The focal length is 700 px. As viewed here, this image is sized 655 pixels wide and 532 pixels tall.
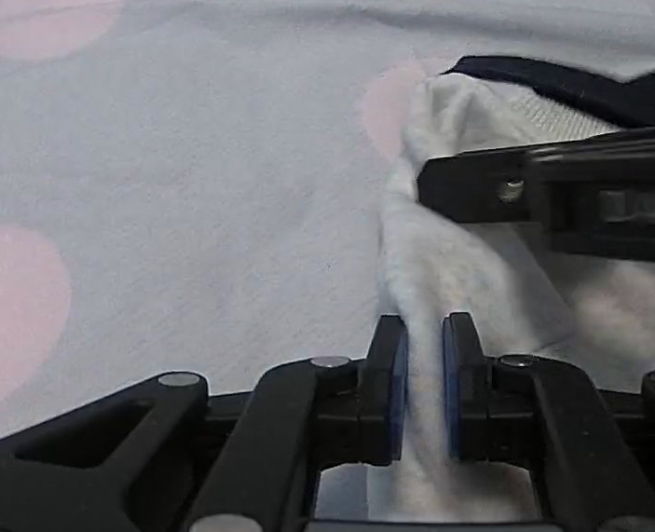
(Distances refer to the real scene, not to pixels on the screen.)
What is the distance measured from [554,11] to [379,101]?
0.111 meters

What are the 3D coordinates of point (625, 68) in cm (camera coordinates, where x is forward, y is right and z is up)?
(27.7, 13.1, 8.6)

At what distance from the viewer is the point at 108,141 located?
9.28 inches

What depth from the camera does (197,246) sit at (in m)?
0.214

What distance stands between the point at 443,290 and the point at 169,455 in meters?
0.096

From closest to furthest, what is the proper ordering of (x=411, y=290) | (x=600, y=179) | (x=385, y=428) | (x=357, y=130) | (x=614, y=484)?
(x=614, y=484) → (x=385, y=428) → (x=600, y=179) → (x=411, y=290) → (x=357, y=130)

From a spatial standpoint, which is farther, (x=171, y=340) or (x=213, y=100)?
(x=213, y=100)

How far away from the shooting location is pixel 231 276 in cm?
20.9

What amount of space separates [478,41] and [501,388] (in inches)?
8.26

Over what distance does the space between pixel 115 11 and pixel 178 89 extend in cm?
6.3

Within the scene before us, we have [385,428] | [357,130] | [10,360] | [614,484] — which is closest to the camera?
[614,484]

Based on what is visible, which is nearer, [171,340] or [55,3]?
[171,340]

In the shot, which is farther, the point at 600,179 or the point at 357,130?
the point at 357,130

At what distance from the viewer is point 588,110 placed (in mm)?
220

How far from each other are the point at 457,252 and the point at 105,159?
5.09 inches

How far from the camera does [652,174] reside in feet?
0.379

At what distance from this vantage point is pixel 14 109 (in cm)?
24.2

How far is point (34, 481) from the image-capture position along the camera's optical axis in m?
0.070

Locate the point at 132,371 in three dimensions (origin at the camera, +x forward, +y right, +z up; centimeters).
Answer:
(18.9, -5.5, -3.0)

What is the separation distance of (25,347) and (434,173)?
127mm

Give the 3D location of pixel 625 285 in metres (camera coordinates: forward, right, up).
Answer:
(0.195, 0.088, -0.008)

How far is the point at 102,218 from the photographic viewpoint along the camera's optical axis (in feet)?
0.713

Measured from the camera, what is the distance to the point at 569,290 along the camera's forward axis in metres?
0.191
